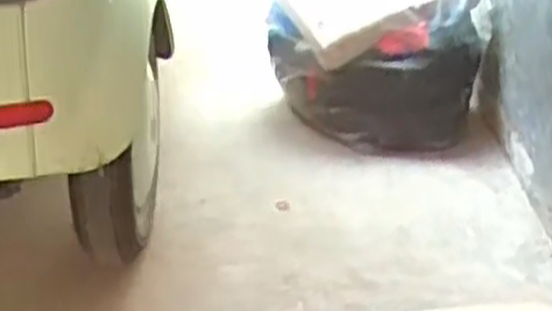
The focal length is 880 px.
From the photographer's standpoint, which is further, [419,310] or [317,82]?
[317,82]

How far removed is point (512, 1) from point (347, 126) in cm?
41.3

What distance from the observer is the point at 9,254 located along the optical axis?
4.937ft

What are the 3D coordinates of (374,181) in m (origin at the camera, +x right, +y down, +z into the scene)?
(0.183, 0.048, 1.643)

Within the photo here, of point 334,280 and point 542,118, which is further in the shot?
point 542,118

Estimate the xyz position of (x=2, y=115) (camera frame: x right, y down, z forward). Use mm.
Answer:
(-333, -48, 1072)

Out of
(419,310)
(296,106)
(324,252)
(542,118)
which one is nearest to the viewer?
(419,310)

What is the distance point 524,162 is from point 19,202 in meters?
0.90

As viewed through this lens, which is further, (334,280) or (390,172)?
(390,172)

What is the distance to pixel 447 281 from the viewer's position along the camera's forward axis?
1405 mm

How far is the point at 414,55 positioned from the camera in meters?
1.72

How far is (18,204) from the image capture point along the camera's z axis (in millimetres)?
1388

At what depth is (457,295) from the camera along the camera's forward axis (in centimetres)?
137.2

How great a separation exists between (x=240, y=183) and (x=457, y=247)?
1.259 feet

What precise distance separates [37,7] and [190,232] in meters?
0.52

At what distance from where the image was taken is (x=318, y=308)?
130.4cm

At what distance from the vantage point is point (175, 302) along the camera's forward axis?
1320 mm

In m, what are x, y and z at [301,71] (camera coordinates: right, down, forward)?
(0.051, -0.170, 1.792)

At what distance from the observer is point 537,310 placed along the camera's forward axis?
1279 millimetres

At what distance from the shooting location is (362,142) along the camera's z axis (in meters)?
1.74

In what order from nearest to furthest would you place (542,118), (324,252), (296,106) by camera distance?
(324,252)
(542,118)
(296,106)

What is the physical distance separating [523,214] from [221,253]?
533 millimetres

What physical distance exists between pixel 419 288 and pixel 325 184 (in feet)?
1.02
